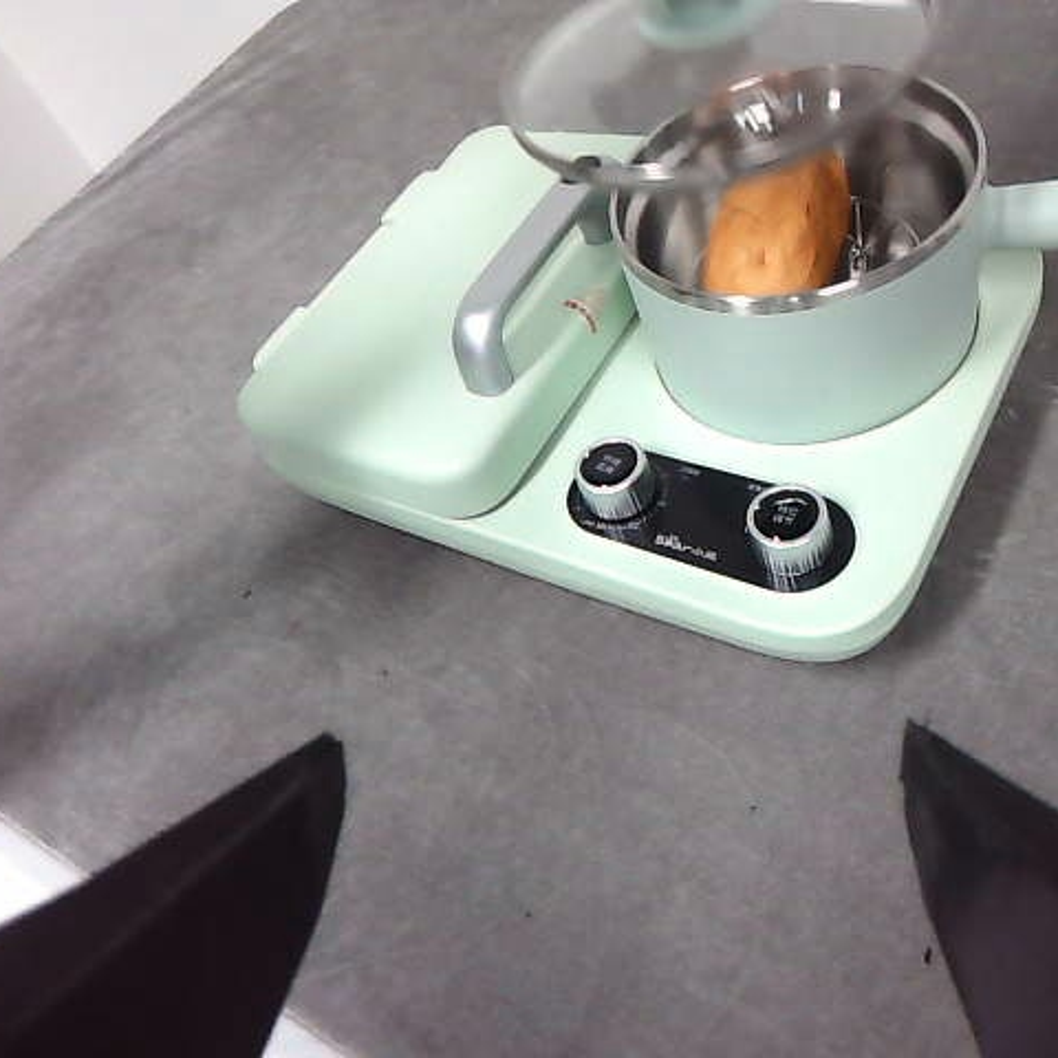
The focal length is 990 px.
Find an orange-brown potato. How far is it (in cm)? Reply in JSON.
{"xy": [783, 221], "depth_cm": 40.8}
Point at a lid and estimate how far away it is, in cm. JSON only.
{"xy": [752, 115], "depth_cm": 45.4}
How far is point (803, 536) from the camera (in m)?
0.39
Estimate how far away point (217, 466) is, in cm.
62.2
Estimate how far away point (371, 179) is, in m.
0.78
